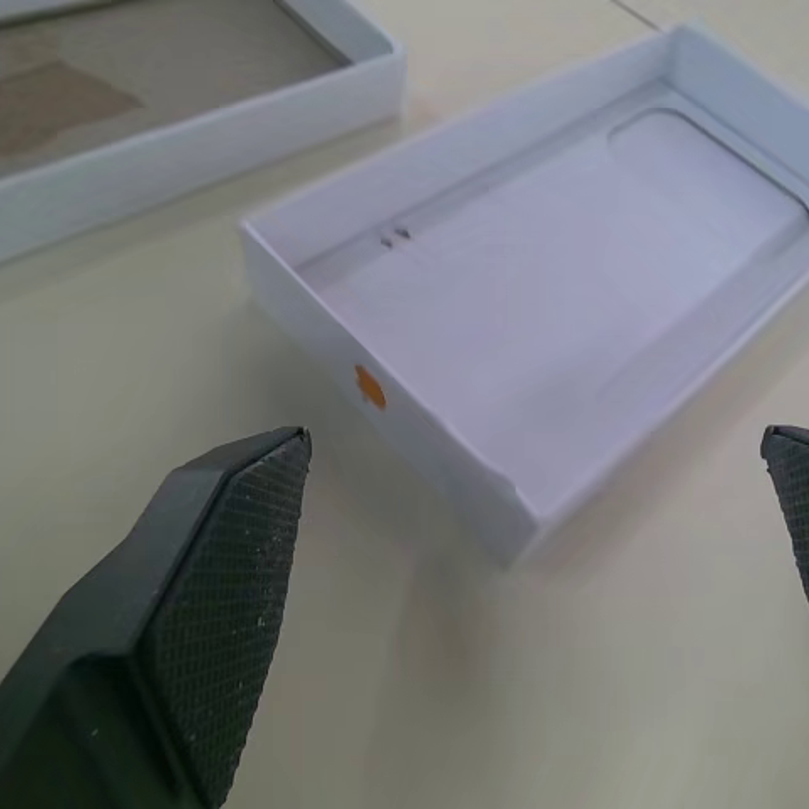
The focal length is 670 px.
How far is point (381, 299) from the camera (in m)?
0.18
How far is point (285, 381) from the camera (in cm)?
16.6
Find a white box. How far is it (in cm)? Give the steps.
Location: (543, 268)
Edge pixels: (467, 117), (708, 376)
Size in pixels = √((708 − 467)² + (376 − 117)²) = 354 px
True size ≈ 10.8 cm
Depth = focal length × true size ÷ size in pixels = 670 × 10.8 ÷ 354 = 20.4 cm
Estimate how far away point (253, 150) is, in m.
0.19
